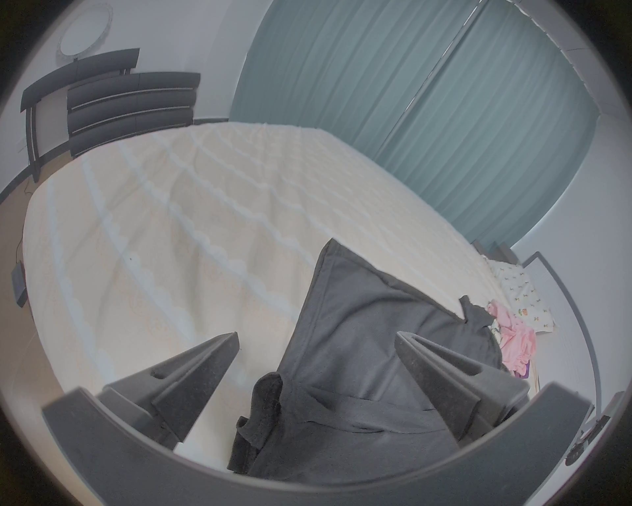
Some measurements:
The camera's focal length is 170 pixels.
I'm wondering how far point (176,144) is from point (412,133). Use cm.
151.5 cm

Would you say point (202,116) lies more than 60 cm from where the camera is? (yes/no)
yes

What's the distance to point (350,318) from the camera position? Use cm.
18.7 cm

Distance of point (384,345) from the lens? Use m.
0.179 m

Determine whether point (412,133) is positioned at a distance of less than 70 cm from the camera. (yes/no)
no

